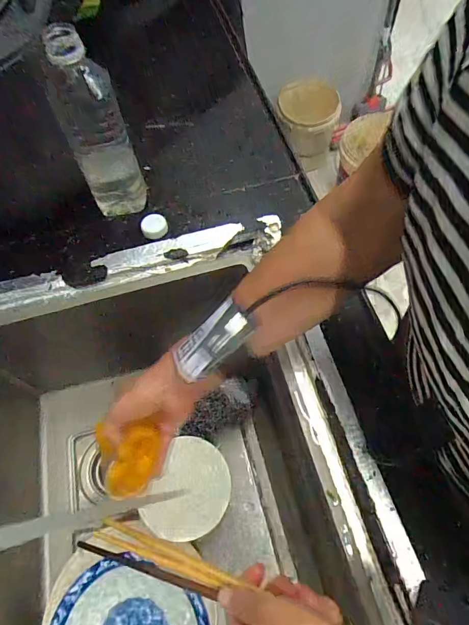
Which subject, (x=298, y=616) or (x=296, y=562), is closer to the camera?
(x=298, y=616)

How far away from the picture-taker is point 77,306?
1.480 feet

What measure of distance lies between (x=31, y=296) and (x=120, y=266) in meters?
0.110

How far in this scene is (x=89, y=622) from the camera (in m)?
0.409

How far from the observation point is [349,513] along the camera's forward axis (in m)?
0.331

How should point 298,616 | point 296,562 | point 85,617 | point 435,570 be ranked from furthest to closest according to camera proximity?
point 296,562 → point 85,617 → point 435,570 → point 298,616

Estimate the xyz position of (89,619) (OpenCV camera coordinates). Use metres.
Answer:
(-0.155, 0.328, 0.409)

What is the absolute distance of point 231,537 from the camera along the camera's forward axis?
1.621 feet

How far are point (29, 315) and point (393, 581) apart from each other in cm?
44.4

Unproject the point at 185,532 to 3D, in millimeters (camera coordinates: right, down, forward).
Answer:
(-57, 259, 450)

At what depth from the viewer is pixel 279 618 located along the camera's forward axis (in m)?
0.246

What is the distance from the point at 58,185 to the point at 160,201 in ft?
0.388

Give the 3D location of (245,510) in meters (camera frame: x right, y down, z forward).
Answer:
(0.015, 0.265, 0.514)

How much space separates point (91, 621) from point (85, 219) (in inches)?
17.82

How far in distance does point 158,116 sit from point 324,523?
563mm

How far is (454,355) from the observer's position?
0.659 feet

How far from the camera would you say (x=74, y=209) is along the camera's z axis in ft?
1.535

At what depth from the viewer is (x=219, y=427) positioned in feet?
1.733

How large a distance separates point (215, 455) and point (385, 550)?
0.232m

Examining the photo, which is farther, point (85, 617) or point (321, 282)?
point (85, 617)

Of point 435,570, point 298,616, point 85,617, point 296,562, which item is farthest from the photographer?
point 296,562

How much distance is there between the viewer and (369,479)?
0.331 m
